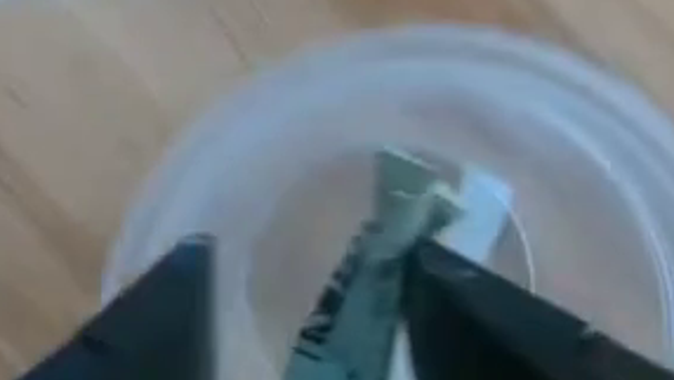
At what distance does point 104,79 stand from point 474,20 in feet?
0.279

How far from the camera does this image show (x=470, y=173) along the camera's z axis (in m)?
0.177

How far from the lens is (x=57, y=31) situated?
170 mm

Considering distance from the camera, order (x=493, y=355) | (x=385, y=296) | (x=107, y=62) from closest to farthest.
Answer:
(x=493, y=355) < (x=385, y=296) < (x=107, y=62)

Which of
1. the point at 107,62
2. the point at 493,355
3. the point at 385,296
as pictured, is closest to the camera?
the point at 493,355

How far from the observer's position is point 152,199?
0.571 feet

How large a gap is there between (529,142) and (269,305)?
0.069 m

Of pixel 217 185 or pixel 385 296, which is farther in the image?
pixel 217 185

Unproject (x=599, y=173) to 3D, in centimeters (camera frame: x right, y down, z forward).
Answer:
(5.7, -0.4, 17.8)

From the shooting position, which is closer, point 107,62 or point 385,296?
point 385,296

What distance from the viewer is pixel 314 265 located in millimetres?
177

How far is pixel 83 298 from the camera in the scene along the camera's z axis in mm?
175

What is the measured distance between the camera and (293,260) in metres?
0.177

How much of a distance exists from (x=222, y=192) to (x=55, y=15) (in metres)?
0.057

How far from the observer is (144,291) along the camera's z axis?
86 millimetres

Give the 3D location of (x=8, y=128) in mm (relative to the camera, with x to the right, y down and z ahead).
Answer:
(-77, -14, 171)

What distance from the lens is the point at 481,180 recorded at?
0.177 metres

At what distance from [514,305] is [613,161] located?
0.338ft

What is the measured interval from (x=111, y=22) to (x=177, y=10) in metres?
0.016

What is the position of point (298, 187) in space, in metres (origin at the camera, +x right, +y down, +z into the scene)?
(-0.009, -0.001, 0.175)

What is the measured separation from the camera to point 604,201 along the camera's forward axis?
0.179 meters

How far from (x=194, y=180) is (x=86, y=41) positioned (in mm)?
41
